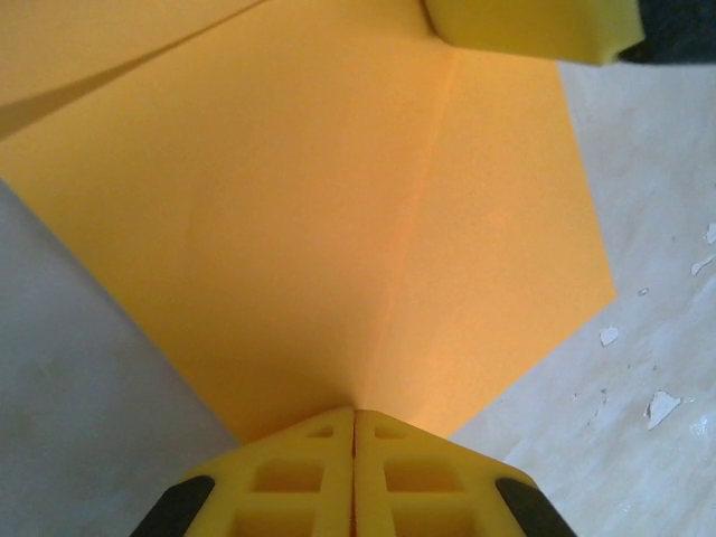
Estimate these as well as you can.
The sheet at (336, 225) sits 45 mm from the gripper's fingertips.
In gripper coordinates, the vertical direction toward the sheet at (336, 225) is up.
